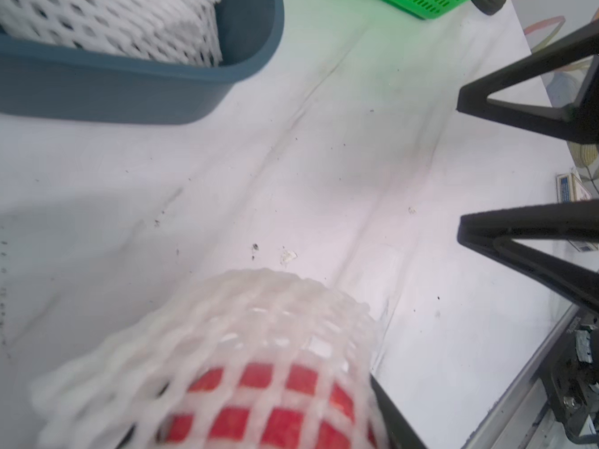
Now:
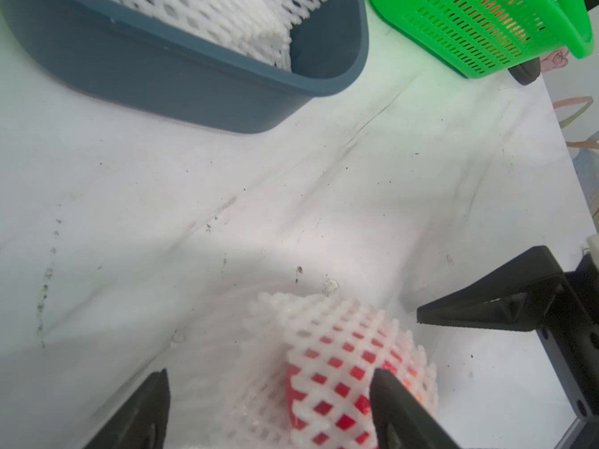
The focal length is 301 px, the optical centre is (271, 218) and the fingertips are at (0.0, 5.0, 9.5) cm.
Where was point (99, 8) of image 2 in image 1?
out of view
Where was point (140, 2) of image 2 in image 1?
[33, 17]
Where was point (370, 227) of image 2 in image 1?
[325, 193]
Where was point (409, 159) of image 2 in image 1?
[363, 117]
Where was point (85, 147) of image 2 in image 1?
[16, 166]
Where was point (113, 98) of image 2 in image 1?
[35, 114]
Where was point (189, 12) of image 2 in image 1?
[84, 21]
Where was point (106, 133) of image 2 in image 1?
[37, 149]
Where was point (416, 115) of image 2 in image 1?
[369, 69]
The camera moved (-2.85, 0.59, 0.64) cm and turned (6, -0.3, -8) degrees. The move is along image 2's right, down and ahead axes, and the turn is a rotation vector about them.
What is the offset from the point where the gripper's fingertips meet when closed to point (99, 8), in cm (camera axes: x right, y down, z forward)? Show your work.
In image 1: out of view, so can't triangulate
Depth: about 8.3 cm
Right of the camera: about -4.8 cm
Down from the camera: about -5.5 cm
Offset = (right, down, depth) - fingertips = (-4.8, -5.5, 8.3) - (0.0, 5.0, 9.5) = (-4.8, -10.5, -1.2) cm
Between the fingers? no
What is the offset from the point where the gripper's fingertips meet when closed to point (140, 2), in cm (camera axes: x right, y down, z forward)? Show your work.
In image 1: (33, 17)
Lens distortion: small
Without the rotation = (33, 17) rotated by (-6, 0.3, 8) degrees = (77, 32)
Parallax in x = 77 - 140 = -63 px
Pixels from centre = 77 - 271 = -194 px
Depth = (focal length * move right - pixels from centre * move ahead) / parallax = (301 * (-2.85) - (-194) * 0.64) / (-63) = (-857.85 - (-124.16)) / (-63) = -733.69 / (-63) = 11.6 cm
Right of the camera: about -5.1 cm
Down from the camera: about -7.8 cm
Offset = (right, down, depth) - fingertips = (-5.1, -7.8, 11.6) - (0.0, 5.0, 9.5) = (-5.1, -12.8, 2.1) cm
Between the fingers? no
